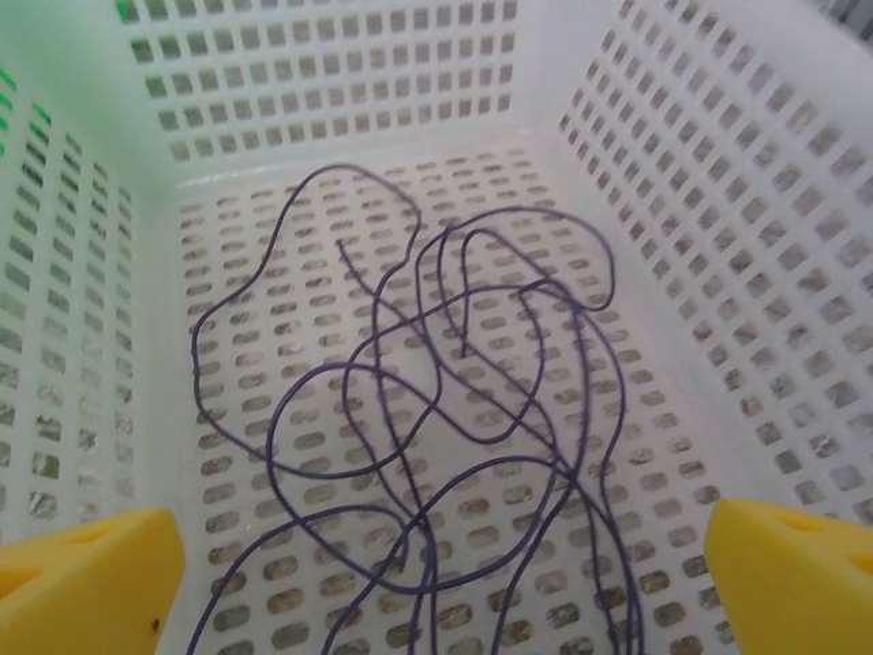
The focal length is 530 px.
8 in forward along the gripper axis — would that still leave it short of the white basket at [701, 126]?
No
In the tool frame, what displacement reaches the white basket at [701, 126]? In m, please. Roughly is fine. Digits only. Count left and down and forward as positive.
(-0.09, -0.06, 0.13)
